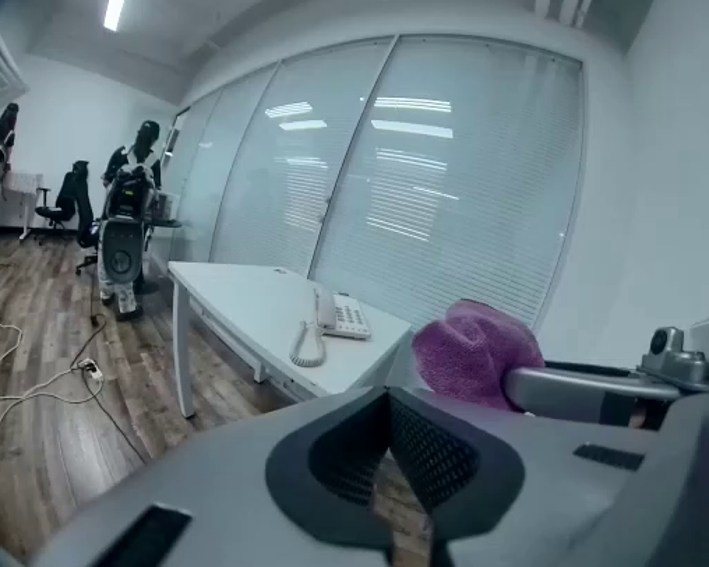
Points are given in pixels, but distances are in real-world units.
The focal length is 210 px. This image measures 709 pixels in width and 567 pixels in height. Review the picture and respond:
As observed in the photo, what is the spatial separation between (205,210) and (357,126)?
1559mm

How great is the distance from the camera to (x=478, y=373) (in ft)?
0.348

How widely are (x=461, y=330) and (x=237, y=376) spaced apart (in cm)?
155.6

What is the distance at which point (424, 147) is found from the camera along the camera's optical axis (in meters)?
0.847

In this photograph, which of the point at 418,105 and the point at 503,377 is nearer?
the point at 503,377

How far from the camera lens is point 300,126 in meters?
1.184

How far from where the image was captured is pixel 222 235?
1.559m

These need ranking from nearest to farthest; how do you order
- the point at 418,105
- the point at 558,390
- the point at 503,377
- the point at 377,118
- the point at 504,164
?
the point at 558,390 → the point at 503,377 → the point at 504,164 → the point at 418,105 → the point at 377,118

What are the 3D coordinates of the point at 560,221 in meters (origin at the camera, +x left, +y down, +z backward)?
(-0.816, -0.258, -0.591)

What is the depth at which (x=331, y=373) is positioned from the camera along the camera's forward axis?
1.333 feet

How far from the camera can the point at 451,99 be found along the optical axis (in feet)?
2.530

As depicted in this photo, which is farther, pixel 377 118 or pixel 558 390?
pixel 377 118

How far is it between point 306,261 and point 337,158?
58.5 cm

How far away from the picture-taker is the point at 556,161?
576 millimetres

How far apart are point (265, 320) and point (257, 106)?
1.903m

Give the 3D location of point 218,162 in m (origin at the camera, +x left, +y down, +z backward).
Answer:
(1.269, -1.084, -1.648)

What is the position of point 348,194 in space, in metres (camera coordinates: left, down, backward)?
(0.039, -0.454, -1.038)

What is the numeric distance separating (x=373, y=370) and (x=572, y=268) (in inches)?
33.50

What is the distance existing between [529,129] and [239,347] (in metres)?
2.170

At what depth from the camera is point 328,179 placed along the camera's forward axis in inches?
42.42

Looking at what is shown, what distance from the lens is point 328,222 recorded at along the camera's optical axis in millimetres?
1095

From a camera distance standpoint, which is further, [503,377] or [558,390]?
[503,377]

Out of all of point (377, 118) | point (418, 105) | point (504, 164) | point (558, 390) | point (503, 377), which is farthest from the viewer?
point (377, 118)
